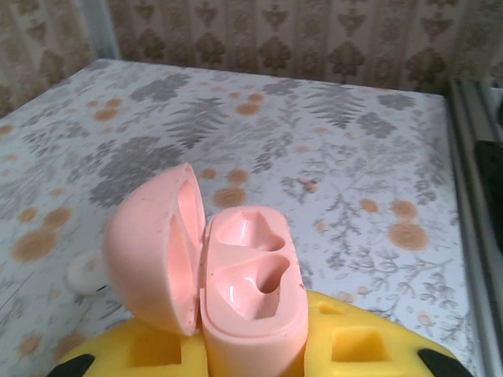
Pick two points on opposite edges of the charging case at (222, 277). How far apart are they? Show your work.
Physical size ≈ 4.4 cm
Opposite edges: (130, 196), (303, 349)
Apparent size = √((303 - 130)² + (349 - 196)²) = 231 px
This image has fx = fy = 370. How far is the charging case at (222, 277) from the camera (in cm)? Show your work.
Distance = focal length · physical size / apparent size = 370 · 4.4 / 231 = 7.0 cm
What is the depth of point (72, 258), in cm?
38.3
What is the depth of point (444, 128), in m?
0.546
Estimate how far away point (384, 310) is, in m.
0.323
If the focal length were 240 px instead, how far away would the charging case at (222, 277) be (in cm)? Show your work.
Distance = focal length · physical size / apparent size = 240 · 4.4 / 231 = 4.6 cm
